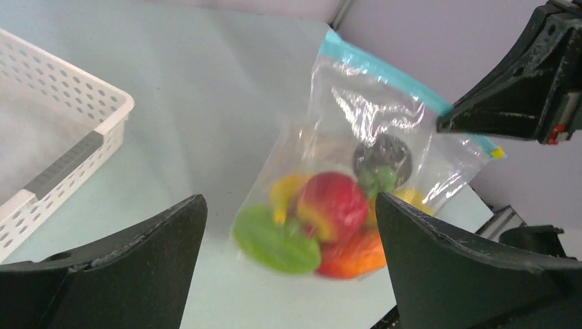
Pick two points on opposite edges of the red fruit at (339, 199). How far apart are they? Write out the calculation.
Real size: about 5.9 cm
Edges: (311, 226), (356, 184)
Apparent size = sqrt((356 - 311)^2 + (226 - 184)^2) = 62 px
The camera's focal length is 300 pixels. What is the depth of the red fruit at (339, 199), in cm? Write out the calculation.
Distance from the camera = focal length * real size / apparent size = 300 * 5.9 / 62 = 28.5 cm
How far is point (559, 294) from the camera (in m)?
0.049
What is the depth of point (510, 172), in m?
0.686
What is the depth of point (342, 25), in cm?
94.2
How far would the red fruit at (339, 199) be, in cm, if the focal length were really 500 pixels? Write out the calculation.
Distance from the camera = focal length * real size / apparent size = 500 * 5.9 / 62 = 47.6 cm
